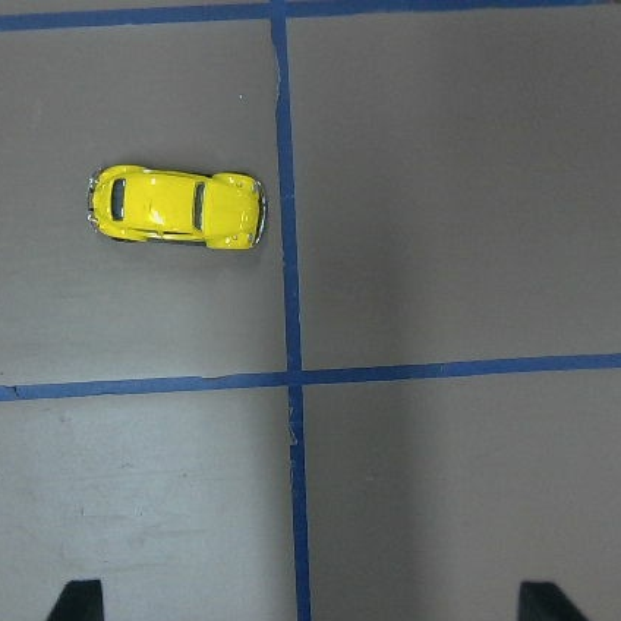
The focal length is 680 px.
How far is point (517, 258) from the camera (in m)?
0.46
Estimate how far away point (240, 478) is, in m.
0.47
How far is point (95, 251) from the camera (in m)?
0.45
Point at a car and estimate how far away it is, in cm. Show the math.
Position in the image: (139, 204)
Edges: (87, 200), (264, 213)
Size in pixels = sqrt((264 - 87)^2 + (213 - 200)^2) = 177 px
Actual size: about 11.4 cm
Depth = focal length * actual size / size in pixels = 680 * 11.4 / 177 = 43.8 cm
